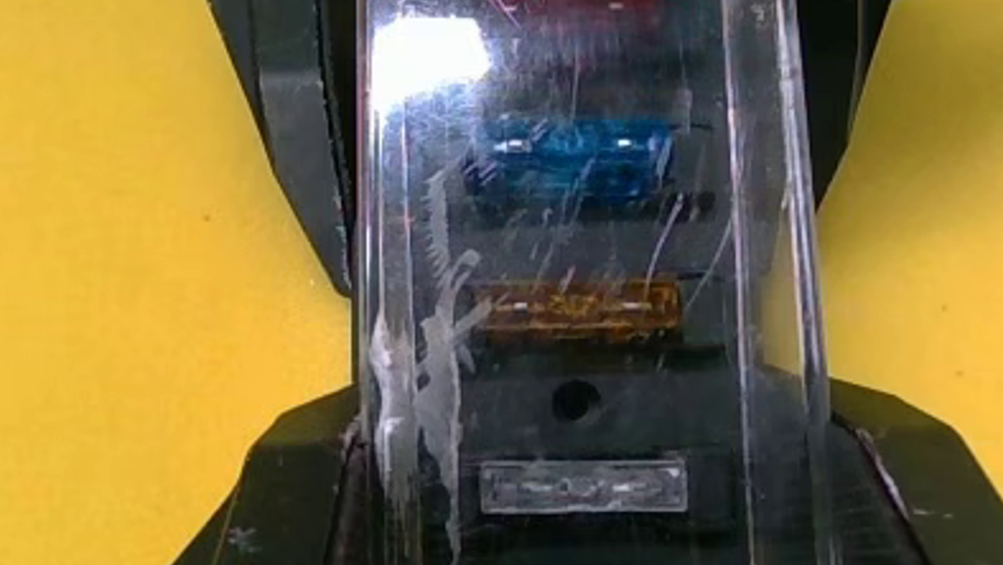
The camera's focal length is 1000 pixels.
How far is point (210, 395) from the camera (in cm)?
12.9
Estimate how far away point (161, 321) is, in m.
0.131
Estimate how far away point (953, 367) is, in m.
0.122
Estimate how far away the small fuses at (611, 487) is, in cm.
8.7
